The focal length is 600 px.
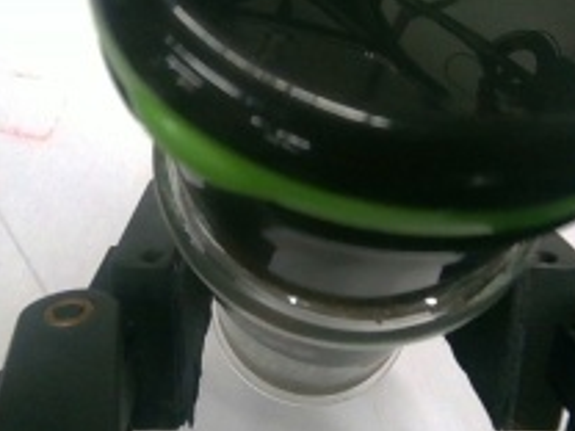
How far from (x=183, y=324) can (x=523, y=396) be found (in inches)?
1.73

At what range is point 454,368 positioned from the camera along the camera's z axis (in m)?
0.160

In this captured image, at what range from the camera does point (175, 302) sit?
7.5 cm

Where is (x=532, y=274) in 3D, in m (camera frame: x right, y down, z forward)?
(0.030, 0.007, 0.075)

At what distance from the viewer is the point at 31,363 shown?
0.061 metres

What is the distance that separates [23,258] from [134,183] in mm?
38

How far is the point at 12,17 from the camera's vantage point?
0.686 feet

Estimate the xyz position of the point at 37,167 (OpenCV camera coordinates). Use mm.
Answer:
(-78, -15, 185)

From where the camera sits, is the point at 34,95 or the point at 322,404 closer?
the point at 322,404

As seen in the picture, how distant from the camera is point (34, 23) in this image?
0.682 feet

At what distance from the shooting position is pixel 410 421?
6.09 inches

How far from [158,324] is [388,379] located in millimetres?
98

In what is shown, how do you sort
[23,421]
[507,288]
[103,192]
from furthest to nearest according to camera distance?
[103,192]
[507,288]
[23,421]

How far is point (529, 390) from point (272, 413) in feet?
0.293

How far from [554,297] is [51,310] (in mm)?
61

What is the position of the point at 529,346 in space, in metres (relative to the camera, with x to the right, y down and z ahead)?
(0.030, 0.016, 0.077)

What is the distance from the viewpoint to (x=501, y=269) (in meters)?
0.073

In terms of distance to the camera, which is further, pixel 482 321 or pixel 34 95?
pixel 34 95

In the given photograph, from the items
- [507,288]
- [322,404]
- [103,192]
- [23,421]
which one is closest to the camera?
[23,421]

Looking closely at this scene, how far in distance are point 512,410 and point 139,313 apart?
0.049 m

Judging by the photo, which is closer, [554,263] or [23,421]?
[23,421]

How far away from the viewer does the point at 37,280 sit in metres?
0.170

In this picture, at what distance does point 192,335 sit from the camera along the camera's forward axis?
81mm
